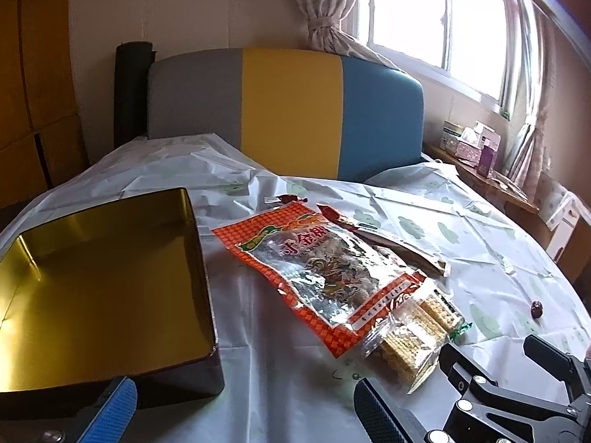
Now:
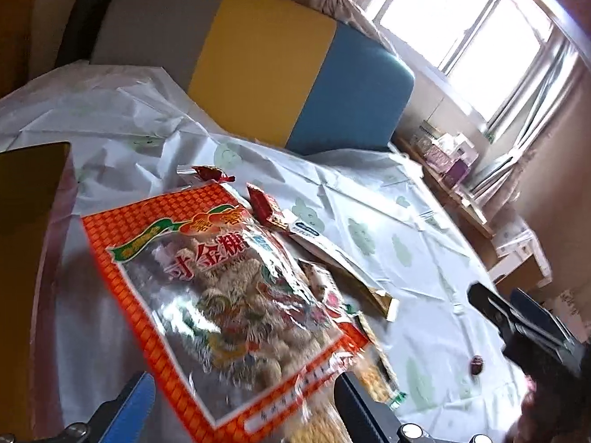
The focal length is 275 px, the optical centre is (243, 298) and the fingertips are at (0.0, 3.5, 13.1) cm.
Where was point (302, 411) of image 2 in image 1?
[390, 319]
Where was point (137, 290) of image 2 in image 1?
[264, 262]
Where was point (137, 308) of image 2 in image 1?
[267, 271]
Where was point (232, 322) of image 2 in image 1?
[330, 272]
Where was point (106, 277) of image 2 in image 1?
[240, 258]
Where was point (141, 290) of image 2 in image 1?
[267, 262]
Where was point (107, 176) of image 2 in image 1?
[214, 212]
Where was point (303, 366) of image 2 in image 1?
[383, 288]
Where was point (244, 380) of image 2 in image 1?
[345, 301]
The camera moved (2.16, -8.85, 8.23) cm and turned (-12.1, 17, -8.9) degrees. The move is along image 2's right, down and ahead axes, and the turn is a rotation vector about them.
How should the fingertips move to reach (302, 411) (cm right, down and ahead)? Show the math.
In image 1: (390, 319)
Lens distortion: large, but it mostly cancels out here
Without the rotation = (390, 319) rotated by (12.1, -17, 8.9) degrees = (297, 276)
Disparity in y = 276 - 411 = -135 px
Pixels from centre = 276 - 298 = -22 px
Depth = (focal length * move down - pixels from centre * move ahead) / disparity = (275 * (-8.85) - (-22) * 8.23) / (-135) = (-2433.75 - (-181.06)) / (-135) = -2252.69 / (-135) = 16.7 cm
Right of the camera ~ 3.9 cm
Down from the camera ~ 7.4 cm
From the fingertips = (right, down, depth) - fingertips = (3.9, 7.4, 16.7) - (0.0, 3.5, 13.1) = (3.9, 3.9, 3.6) cm
Between the fingers? no
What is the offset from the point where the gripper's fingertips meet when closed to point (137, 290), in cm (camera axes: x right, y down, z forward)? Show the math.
In image 1: (264, 262)
Lens distortion: small
Without the rotation = (264, 262) rotated by (12.1, -17, 8.9) degrees = (191, 196)
Disparity in y = 196 - 290 = -94 px
Pixels from centre = 196 - 298 = -102 px
Depth = (focal length * move down - pixels from centre * move ahead) / disparity = (275 * (-8.85) - (-102) * 8.23) / (-94) = (-2433.75 - (-839.46)) / (-94) = -1594.29 / (-94) = 17.0 cm
Right of the camera ~ -6.9 cm
Down from the camera ~ -0.5 cm
From the fingertips = (right, down, depth) - fingertips = (-6.9, -0.5, 17.0) - (0.0, 3.5, 13.1) = (-6.9, -4.0, 3.9) cm
Between the fingers? no
